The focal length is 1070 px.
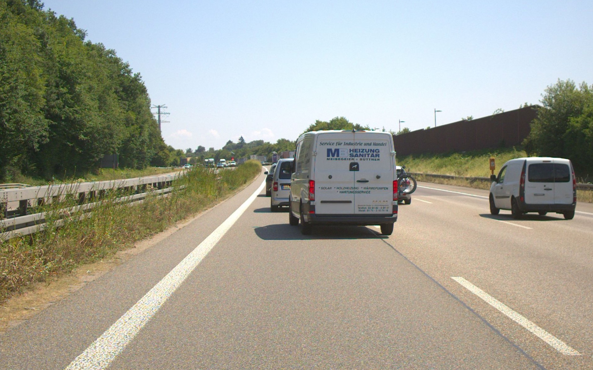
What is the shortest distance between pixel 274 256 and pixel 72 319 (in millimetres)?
7946

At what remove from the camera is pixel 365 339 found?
9695 mm

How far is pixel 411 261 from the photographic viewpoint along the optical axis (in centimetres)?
1744

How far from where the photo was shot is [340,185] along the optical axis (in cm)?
2137

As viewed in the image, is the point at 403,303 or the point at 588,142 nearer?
the point at 403,303

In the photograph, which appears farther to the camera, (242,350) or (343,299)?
(343,299)

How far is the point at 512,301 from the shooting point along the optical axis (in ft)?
40.4

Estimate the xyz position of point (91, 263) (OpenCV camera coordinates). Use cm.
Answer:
(-307, 118, 1606)

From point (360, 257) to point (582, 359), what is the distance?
971cm

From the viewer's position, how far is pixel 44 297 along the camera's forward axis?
1259 cm

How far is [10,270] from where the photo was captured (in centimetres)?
1325

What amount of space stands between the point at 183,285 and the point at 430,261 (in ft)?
16.7

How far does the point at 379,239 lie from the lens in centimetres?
2255

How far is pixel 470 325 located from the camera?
1044 cm

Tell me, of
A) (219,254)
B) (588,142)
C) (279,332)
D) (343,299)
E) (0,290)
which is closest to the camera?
(279,332)

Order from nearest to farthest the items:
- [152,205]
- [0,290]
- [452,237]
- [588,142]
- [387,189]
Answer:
1. [0,290]
2. [387,189]
3. [452,237]
4. [152,205]
5. [588,142]

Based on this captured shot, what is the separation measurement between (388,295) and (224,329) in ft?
10.5

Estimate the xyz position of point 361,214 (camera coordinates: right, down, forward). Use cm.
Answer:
(131, 60, 2150)

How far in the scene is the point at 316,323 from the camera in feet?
34.6

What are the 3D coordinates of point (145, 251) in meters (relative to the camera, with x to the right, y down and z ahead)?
(-2.78, 1.22, 19.70)

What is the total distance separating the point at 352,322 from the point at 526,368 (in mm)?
2681

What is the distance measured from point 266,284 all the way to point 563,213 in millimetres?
17511

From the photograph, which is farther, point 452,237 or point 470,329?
point 452,237
